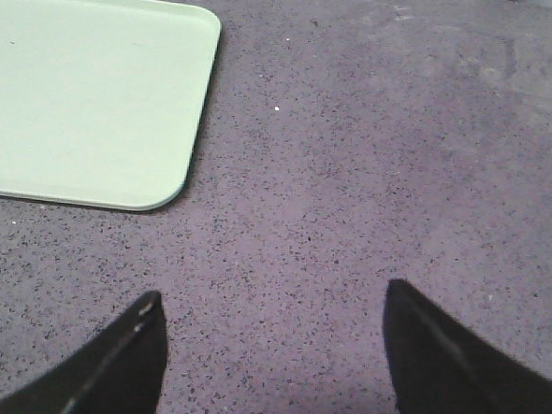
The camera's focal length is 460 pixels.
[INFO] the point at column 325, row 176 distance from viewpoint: 391 mm.
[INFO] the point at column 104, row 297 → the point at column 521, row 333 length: 288 mm.
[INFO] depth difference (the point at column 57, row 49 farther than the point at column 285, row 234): 90 mm.
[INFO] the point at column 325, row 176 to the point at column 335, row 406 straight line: 181 mm.
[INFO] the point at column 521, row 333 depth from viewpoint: 328 mm.
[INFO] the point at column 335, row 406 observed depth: 287 mm.
